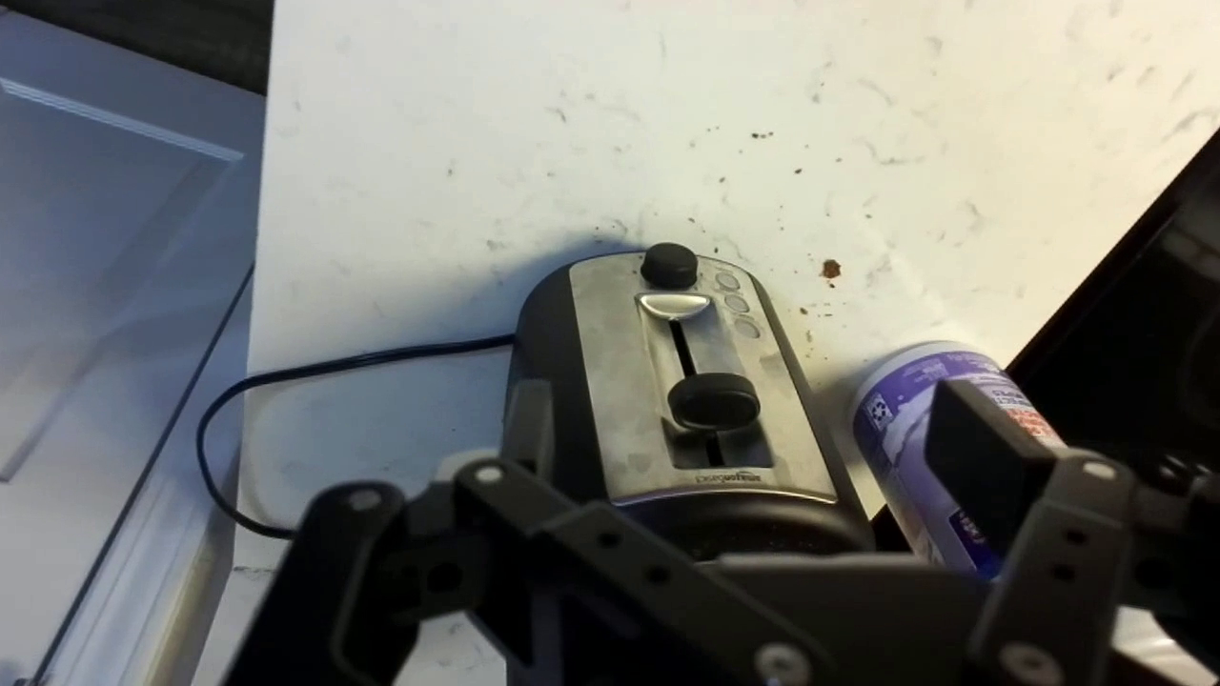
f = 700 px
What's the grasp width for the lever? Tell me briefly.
The lever: about 23 mm.
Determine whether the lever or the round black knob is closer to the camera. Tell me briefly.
The lever is nearer.
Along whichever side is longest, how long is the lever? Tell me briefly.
I'd put the lever at 36 mm.
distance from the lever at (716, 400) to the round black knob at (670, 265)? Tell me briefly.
roughly 99 mm
